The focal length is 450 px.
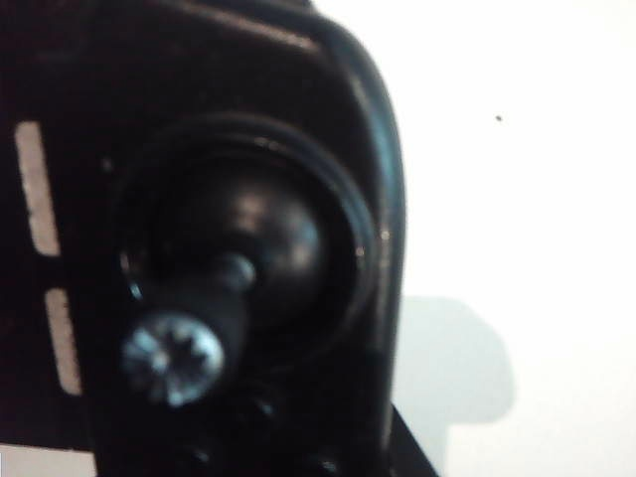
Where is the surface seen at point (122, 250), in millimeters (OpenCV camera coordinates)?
(-28, 2, 63)

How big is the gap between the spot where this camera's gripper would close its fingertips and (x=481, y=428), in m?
0.052

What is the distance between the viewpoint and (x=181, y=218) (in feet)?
0.198

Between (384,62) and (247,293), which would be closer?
(247,293)

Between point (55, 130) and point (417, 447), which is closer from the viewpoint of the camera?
point (55, 130)

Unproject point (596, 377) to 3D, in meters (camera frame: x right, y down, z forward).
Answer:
(0.062, 0.032, 0.104)

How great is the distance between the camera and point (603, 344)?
100 mm

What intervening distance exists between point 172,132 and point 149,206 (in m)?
0.011

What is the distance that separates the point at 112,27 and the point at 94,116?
0.012 m

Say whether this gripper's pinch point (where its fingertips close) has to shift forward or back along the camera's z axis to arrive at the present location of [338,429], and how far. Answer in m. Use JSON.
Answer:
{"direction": "back", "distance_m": 0.029}

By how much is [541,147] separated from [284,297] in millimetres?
58

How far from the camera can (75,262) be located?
64mm

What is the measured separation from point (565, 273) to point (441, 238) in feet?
0.088

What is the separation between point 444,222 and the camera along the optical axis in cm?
9.3

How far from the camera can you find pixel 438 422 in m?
0.113

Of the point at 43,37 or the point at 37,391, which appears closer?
the point at 43,37

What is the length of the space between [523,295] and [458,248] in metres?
0.018

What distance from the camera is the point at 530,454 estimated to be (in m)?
0.115

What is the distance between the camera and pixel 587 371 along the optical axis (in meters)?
0.103

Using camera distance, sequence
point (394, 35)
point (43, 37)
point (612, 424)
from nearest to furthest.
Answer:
point (43, 37) → point (394, 35) → point (612, 424)

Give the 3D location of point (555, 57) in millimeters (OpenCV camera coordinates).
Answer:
(40, -31, 79)

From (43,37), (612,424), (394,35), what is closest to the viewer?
(43,37)

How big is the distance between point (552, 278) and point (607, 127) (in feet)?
0.104

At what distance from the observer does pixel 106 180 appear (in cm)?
6.1

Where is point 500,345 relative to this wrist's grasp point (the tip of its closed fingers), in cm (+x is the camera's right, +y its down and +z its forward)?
(4.9, -1.3, 0.7)

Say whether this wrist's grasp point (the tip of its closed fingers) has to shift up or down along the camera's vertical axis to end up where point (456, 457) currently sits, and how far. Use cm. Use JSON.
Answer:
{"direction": "down", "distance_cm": 2.0}

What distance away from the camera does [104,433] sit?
7.1 centimetres
